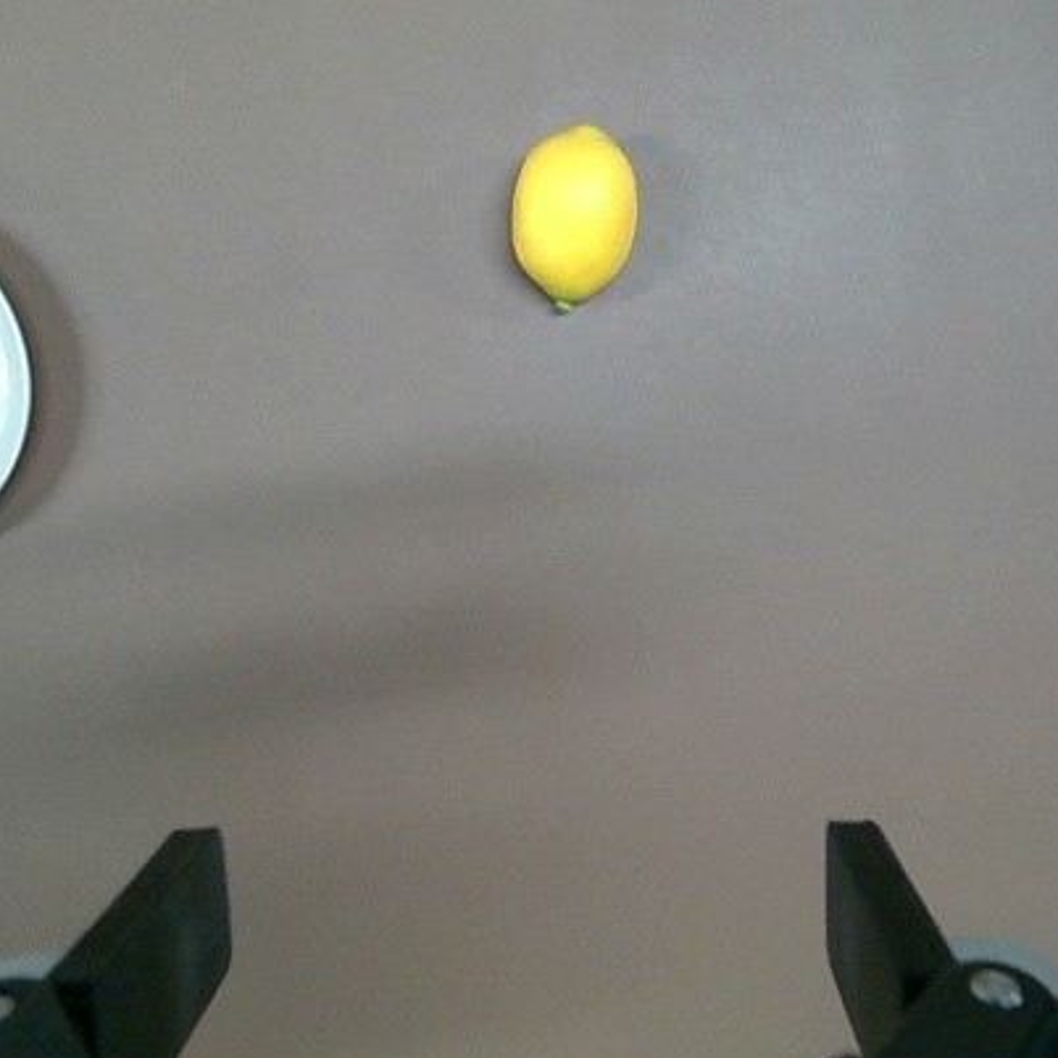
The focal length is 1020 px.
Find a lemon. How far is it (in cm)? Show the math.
Pixel: (575, 193)
Edge pixels: (576, 127), (576, 303)
Span in pixels = 303 - 127 = 176 px
Physical span ≈ 8.7 cm
Distance from the camera = focal length · physical span / span in pixels = 1020 · 8.7 / 176 = 50.4 cm
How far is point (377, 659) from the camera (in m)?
0.584
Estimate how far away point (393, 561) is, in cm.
57.7
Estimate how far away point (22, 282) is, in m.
0.553
